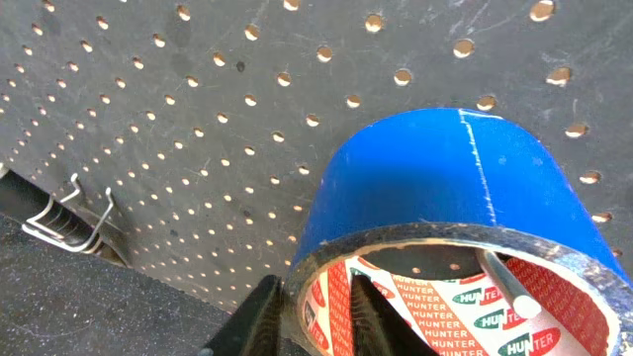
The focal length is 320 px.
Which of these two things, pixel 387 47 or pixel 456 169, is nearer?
pixel 456 169

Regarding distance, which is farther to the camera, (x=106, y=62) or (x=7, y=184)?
(x=7, y=184)

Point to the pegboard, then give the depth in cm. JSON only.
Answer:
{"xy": [199, 110], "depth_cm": 15.0}

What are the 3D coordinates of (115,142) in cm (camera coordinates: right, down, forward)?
(-11.9, -2.3, 19.0)

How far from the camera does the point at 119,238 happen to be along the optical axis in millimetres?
274

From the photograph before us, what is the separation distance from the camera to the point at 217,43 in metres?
0.122

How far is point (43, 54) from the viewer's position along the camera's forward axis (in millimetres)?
161

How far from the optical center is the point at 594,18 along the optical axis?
8.3 centimetres

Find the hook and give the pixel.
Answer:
(70,245)

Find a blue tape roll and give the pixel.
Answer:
(445, 188)

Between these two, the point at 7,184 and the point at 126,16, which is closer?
the point at 126,16

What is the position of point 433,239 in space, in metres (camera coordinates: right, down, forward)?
(0.026, 0.013, 0.071)

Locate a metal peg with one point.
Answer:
(509, 288)

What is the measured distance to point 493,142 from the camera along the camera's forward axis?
0.302ft

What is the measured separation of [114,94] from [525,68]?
0.178 m

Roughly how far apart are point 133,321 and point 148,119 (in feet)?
0.650

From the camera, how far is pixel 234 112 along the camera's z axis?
14.3cm

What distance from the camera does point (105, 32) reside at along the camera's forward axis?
13.7cm

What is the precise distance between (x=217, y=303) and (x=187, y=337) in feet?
0.119

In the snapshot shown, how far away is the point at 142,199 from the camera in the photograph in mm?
222
